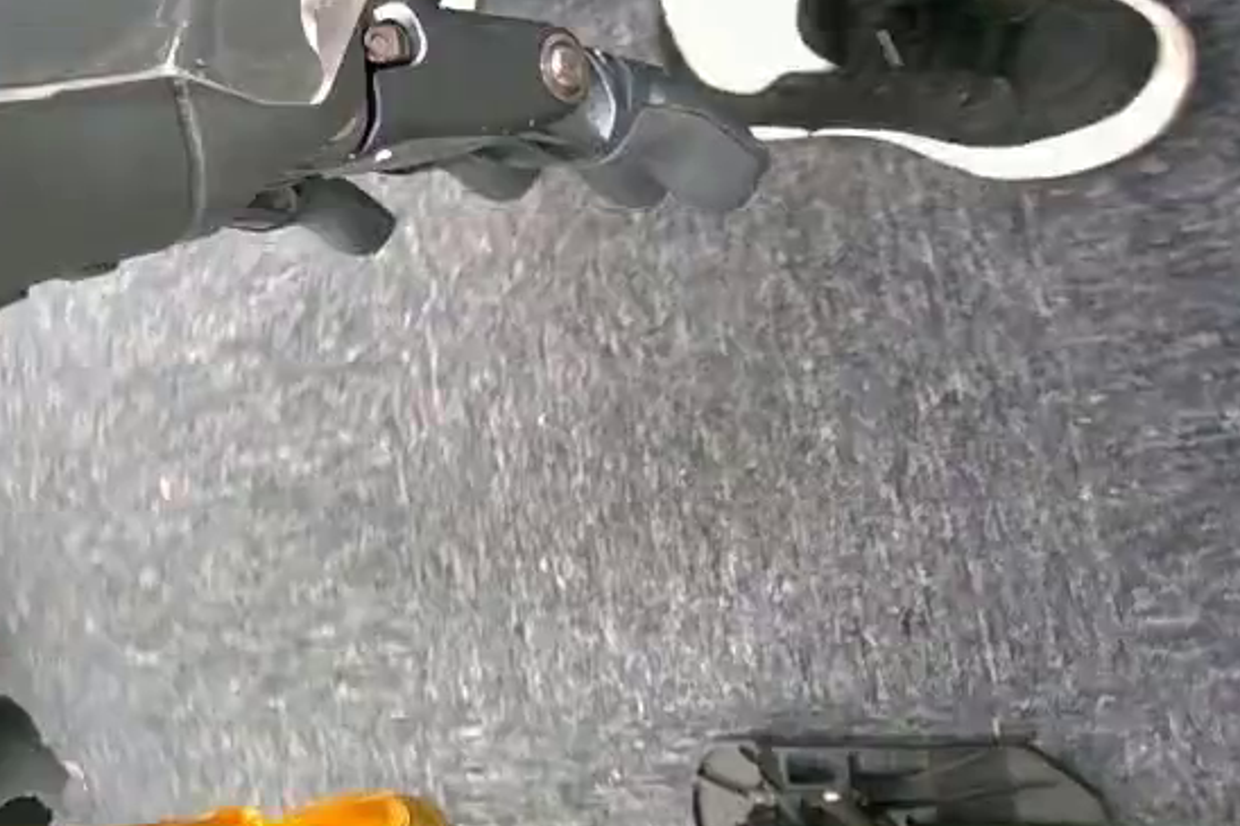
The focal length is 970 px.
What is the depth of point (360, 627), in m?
0.809
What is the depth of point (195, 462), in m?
0.924
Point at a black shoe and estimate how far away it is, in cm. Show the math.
Position in the image: (1017, 73)
Opposite edges: (665, 5), (1187, 96)
Size in the image = sqrt((1187 - 665)^2 + (96 - 5)^2) = 530 px
Physical size ≈ 26.2 cm
Distance = focal length * physical size / size in the image = 970 * 26.2 / 530 = 48.0 cm
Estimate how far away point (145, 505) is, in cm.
96.6
